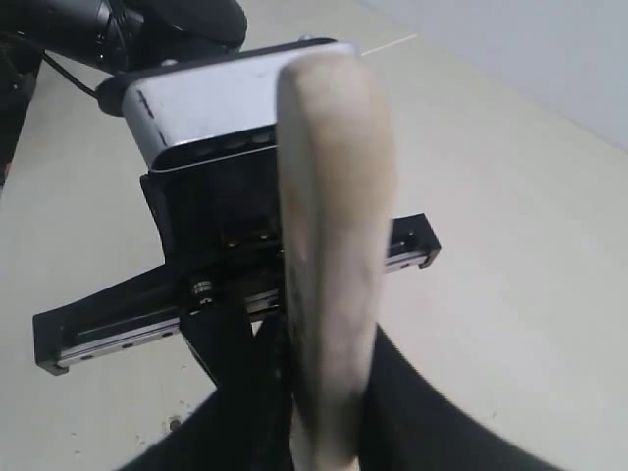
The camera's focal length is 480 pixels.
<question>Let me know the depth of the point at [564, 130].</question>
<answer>55 centimetres</answer>
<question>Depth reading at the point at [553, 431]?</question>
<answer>32 centimetres</answer>
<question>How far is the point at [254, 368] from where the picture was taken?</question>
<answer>9 centimetres</answer>
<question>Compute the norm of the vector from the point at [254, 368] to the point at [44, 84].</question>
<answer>109 centimetres</answer>
